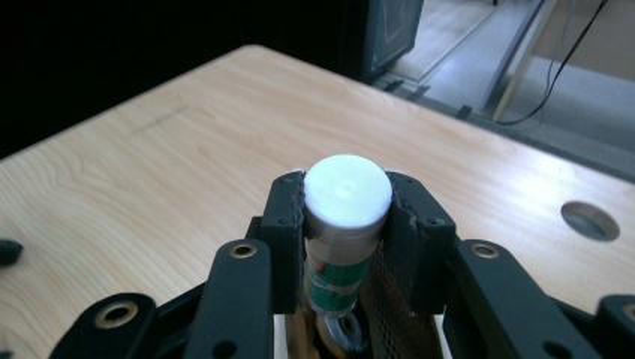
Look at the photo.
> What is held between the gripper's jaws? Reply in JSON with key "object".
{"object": "small bottle or tube"}
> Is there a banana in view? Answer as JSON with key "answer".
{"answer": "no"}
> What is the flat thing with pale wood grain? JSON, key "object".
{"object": "table"}
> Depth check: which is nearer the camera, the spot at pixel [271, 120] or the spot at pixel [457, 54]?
spot at pixel [271, 120]
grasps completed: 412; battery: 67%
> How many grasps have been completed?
412 grasps
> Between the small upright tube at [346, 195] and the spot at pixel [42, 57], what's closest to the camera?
small upright tube at [346, 195]
